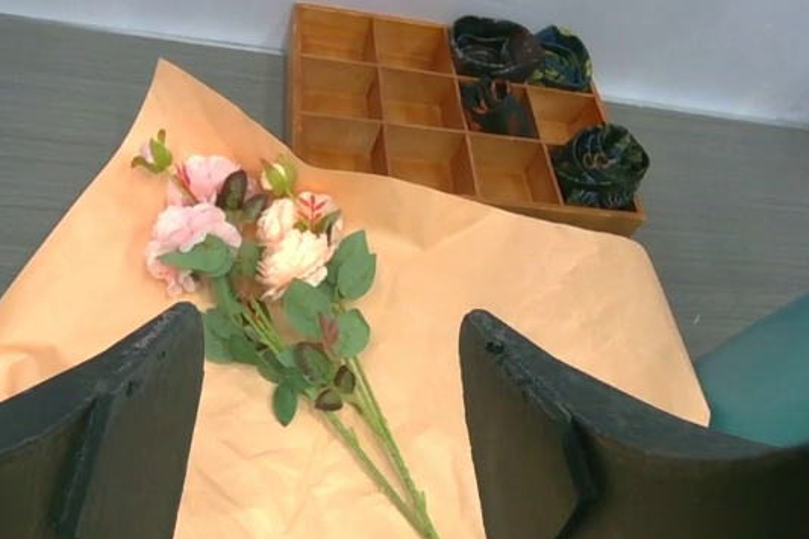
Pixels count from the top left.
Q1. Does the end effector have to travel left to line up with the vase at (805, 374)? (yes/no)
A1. no

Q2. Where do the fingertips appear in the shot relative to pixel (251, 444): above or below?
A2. above

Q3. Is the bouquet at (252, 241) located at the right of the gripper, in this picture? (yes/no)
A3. no

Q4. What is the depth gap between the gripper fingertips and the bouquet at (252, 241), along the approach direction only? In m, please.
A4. 0.268 m

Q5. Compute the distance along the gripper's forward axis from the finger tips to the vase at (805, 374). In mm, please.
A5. 115 mm

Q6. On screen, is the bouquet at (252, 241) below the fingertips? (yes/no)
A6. no

